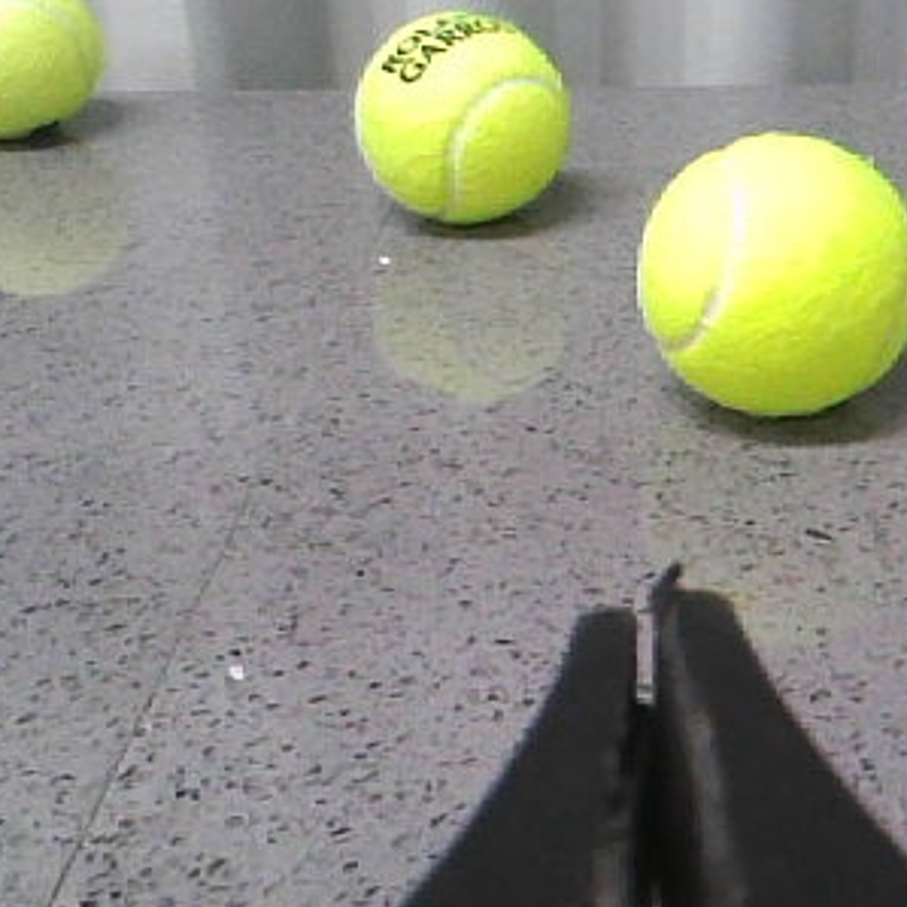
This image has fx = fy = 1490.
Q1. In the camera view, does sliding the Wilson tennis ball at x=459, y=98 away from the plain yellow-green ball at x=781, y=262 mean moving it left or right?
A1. Left.

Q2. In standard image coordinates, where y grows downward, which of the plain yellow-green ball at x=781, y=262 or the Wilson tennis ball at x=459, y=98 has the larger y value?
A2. The plain yellow-green ball.

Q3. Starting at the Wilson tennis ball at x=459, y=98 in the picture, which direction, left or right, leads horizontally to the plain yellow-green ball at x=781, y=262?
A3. Right.

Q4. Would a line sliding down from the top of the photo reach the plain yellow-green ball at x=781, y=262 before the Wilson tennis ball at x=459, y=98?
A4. No.

